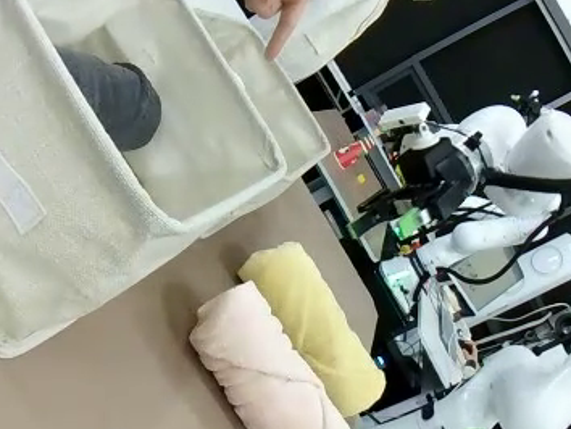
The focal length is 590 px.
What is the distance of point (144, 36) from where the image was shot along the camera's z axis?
0.523 m

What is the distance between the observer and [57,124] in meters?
0.259

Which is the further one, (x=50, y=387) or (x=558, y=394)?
(x=558, y=394)

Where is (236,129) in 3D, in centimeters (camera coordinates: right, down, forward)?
(-4.4, -7.7, 52.7)

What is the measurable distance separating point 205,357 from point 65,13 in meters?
0.308

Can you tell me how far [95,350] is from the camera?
378mm

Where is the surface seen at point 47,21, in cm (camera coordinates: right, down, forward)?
(-18.8, -15.8, 42.8)

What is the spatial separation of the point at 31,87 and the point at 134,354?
224 mm

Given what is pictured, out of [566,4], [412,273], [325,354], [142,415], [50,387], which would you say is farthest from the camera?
[566,4]

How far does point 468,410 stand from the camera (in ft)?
3.125

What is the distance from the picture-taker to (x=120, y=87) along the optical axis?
0.443 meters

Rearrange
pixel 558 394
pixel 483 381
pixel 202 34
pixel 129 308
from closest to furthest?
pixel 129 308
pixel 202 34
pixel 558 394
pixel 483 381

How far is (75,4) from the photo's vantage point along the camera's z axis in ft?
1.442

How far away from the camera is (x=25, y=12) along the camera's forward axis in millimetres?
251

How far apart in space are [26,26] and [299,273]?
428mm

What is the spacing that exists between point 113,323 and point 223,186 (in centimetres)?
17.7

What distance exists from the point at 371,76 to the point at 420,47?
0.455 meters

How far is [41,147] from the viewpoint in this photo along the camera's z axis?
0.264 meters

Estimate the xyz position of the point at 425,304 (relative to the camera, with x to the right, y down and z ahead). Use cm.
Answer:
(60.3, 37.8, 245.9)

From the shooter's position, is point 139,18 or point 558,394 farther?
point 558,394

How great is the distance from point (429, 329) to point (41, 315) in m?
2.195

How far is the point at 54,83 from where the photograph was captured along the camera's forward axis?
25.5 centimetres

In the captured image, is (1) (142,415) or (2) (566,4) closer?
(1) (142,415)
